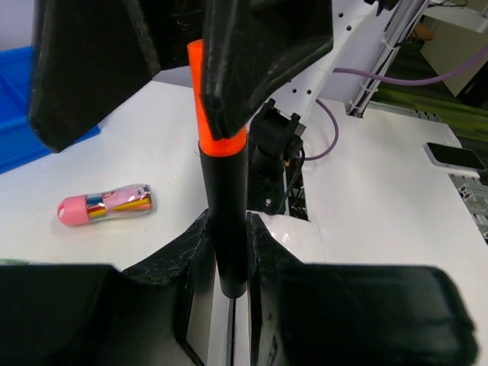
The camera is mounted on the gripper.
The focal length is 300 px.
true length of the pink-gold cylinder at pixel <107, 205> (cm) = 13.3
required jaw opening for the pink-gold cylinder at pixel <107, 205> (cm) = 4.0
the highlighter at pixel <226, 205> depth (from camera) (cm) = 10.8
